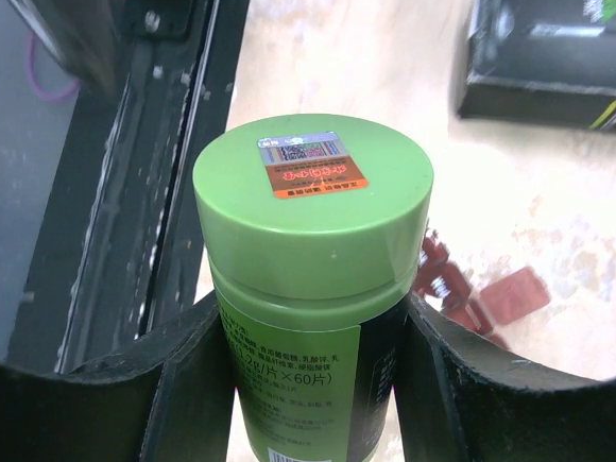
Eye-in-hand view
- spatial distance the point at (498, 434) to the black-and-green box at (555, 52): 31 cm
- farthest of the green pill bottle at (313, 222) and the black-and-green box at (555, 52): The black-and-green box
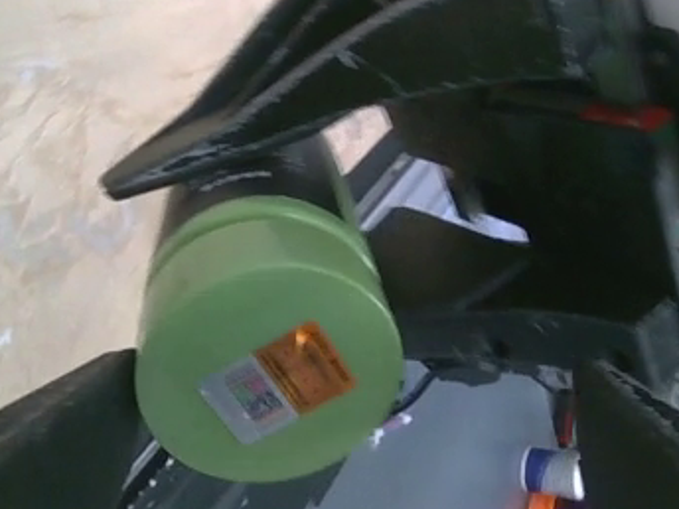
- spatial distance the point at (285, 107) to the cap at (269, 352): 5 cm
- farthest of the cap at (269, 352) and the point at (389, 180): The point at (389, 180)
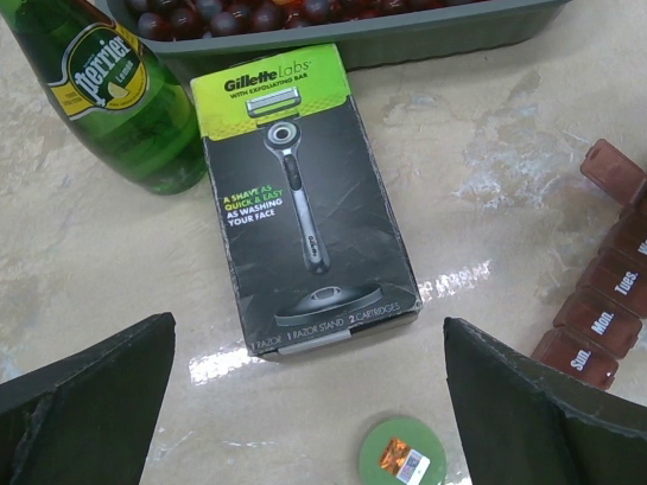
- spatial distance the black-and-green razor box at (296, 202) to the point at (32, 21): 15 cm
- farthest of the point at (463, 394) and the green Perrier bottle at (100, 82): The green Perrier bottle at (100, 82)
